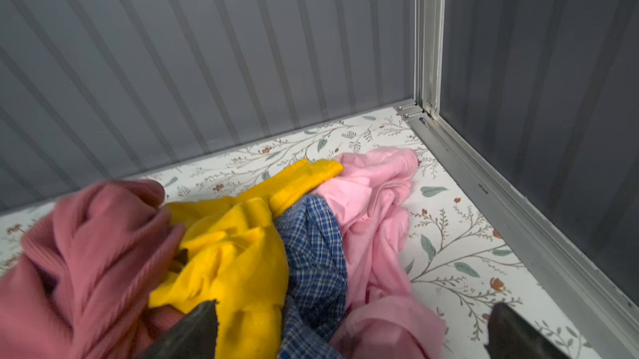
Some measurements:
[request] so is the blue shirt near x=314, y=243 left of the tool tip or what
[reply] Yes.
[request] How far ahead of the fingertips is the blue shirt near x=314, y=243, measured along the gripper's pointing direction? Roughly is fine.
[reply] About 0.11 metres.
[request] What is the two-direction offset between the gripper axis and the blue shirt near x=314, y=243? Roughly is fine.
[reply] 0.03 metres left, then 0.07 metres down.
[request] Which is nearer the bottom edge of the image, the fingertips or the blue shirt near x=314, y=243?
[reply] The fingertips.
